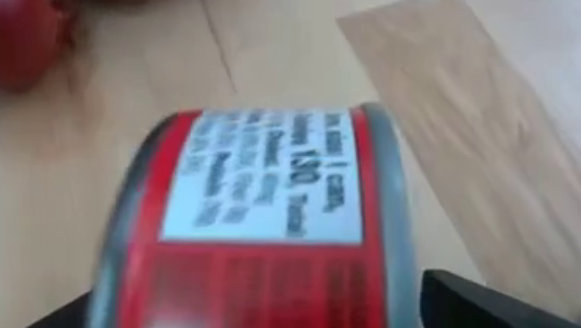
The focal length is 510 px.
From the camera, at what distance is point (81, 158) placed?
0.519 ft

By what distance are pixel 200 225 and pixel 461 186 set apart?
0.333 ft

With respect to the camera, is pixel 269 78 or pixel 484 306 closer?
pixel 484 306

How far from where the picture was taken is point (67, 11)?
17.2 cm

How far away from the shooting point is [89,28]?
0.189 metres

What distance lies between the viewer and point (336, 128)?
0.300ft

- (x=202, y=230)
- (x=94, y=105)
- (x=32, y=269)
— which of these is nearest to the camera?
(x=202, y=230)

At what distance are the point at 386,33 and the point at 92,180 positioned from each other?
11.2 cm

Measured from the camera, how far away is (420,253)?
0.142 meters

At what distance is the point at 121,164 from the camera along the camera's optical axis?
0.157 metres

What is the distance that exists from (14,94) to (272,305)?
0.490ft

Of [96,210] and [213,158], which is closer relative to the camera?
[213,158]

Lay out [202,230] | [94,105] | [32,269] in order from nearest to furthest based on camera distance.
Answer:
[202,230]
[32,269]
[94,105]

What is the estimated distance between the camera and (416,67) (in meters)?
0.177

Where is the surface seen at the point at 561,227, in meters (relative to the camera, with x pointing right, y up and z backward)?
(0.075, -0.018, -0.146)

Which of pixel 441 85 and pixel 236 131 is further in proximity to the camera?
pixel 441 85

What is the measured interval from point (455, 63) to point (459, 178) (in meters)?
0.045

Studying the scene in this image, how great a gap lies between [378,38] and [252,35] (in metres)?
0.045

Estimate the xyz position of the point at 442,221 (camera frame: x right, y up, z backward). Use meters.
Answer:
(0.043, -0.016, -0.147)

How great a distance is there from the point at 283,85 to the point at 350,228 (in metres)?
0.107

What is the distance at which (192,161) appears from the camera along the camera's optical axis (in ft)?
0.273

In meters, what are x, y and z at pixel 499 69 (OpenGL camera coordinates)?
(0.068, 0.031, -0.177)

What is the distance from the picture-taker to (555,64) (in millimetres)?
177
